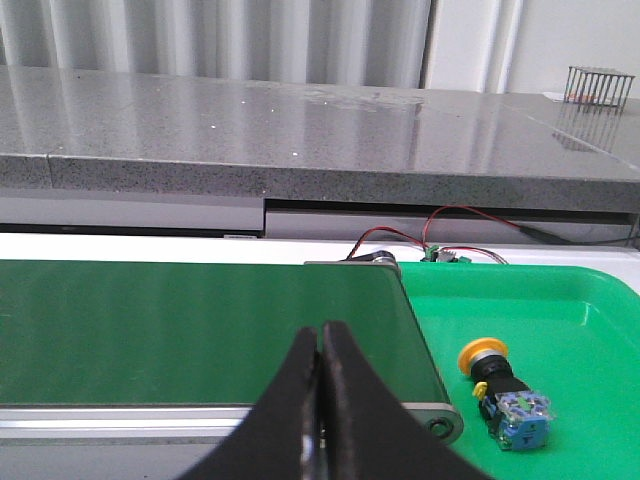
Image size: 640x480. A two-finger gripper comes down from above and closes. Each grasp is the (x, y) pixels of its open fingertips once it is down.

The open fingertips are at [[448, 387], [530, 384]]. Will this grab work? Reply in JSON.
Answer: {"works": true}

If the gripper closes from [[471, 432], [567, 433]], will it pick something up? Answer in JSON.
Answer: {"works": true}

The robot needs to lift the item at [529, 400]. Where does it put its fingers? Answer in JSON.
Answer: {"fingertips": [[454, 362], [527, 456]]}

